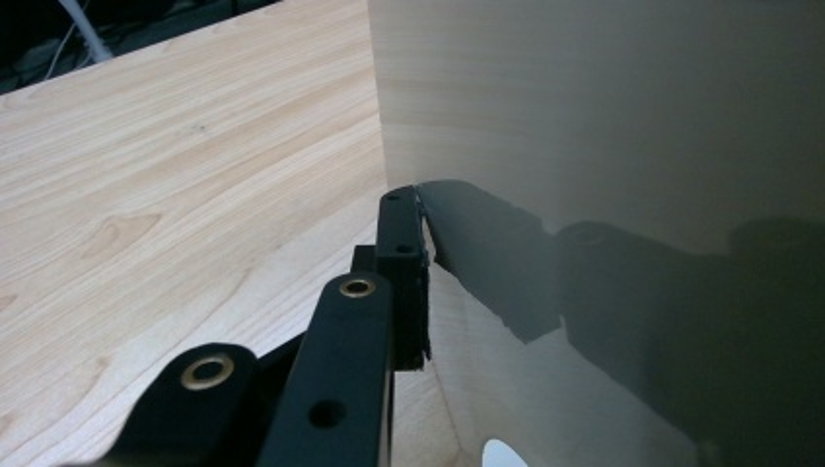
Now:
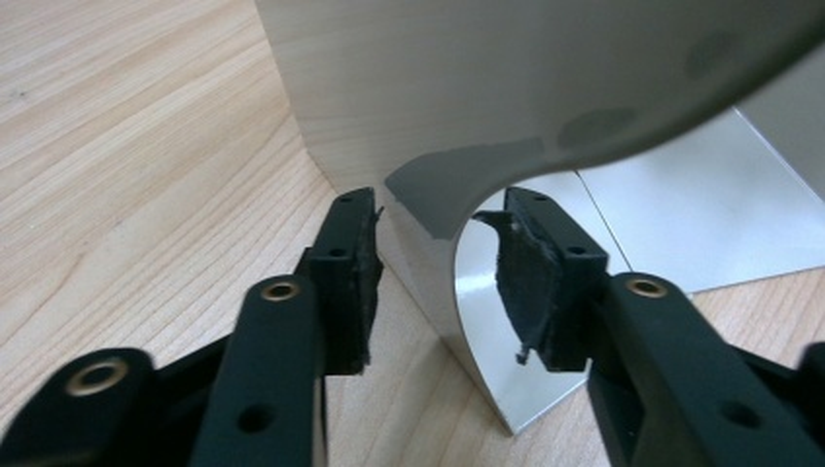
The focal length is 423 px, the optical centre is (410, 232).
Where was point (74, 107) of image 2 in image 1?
[242, 144]
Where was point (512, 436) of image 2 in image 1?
out of view
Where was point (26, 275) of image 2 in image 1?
[207, 279]
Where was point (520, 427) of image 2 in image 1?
out of view
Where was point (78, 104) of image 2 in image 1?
[245, 141]
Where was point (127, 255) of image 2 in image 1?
[286, 275]
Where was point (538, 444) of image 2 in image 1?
out of view
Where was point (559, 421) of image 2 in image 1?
out of view
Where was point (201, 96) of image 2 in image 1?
[345, 146]
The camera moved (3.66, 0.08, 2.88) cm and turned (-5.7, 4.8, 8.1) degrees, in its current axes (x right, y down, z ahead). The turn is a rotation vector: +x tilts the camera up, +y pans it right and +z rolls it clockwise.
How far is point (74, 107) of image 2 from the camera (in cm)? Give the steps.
In image 1: (242, 144)
Lens distortion: small
Without the rotation = (242, 144) rotated by (5.7, -4.8, -8.1) degrees = (180, 124)
Parallax in x = 180 − 74 = 106 px
Pixels from centre = 180 − 410 = -230 px
Depth = (focal length × move right − pixels from centre × move ahead) ÷ parallax = (423 × 3.66 − (-230) × 2.88) ÷ 106 = (1548.18 − (-662.4)) ÷ 106 = 2210.58 ÷ 106 = 20.9 cm
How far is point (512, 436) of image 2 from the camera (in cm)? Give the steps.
In image 1: out of view, so can't triangulate
Depth ≈ 12.0 cm
